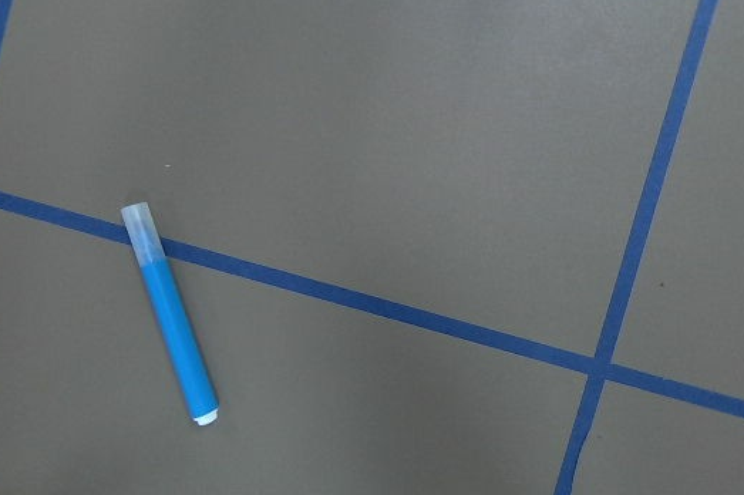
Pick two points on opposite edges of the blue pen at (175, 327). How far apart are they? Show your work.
True span ≈ 13.4 cm
Edges: (131, 204), (209, 423)
Span in the image = √((209 - 131)² + (423 - 204)²) = 232 px
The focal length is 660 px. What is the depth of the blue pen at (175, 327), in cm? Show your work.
Distance = focal length · true span / span in the image = 660 · 13.4 / 232 = 38.1 cm
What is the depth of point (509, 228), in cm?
38.4
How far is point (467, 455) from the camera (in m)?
0.387
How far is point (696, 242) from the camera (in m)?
0.382
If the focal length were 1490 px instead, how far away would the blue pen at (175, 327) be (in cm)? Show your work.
Distance = focal length · true span / span in the image = 1490 · 13.4 / 232 = 86.1 cm
